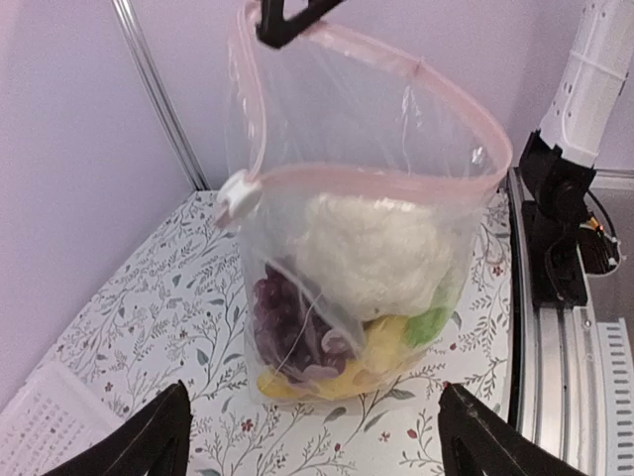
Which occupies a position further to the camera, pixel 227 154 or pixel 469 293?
pixel 227 154

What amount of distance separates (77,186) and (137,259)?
197 mm

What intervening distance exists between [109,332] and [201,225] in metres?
0.285

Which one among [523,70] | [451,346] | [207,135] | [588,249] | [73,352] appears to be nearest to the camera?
[451,346]

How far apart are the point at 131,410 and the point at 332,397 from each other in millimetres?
281

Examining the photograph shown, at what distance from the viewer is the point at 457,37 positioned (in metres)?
0.436

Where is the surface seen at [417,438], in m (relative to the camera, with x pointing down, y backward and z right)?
(0.185, -0.257, 0.093)

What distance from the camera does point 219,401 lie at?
342 mm

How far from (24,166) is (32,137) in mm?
56

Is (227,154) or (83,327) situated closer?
(83,327)

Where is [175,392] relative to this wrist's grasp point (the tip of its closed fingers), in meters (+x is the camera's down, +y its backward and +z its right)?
(-0.006, 0.009, -0.040)

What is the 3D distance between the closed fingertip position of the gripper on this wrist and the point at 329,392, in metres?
0.180

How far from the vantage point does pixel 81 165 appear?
1.848 ft

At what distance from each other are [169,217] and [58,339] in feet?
1.225

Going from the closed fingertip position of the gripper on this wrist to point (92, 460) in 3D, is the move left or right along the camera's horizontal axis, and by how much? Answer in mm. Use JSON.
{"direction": "left", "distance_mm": 47}

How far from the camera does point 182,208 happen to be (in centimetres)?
76.1

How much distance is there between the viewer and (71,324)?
521 millimetres

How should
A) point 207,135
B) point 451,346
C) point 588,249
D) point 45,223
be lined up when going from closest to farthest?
point 451,346 < point 588,249 < point 45,223 < point 207,135

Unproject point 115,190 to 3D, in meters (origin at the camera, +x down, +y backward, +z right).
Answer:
(-0.093, -0.642, -0.430)

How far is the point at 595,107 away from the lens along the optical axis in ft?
0.748

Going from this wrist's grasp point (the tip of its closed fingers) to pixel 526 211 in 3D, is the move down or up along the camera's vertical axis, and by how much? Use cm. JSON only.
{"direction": "up", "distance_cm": 8.4}

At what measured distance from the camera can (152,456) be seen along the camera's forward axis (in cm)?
6.6

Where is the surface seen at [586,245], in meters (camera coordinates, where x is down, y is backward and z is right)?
(0.016, -0.354, 0.369)

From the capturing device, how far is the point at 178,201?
81.2cm

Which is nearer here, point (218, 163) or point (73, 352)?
point (73, 352)

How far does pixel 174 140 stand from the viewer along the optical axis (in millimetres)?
773

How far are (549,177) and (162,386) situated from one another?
20.03 inches
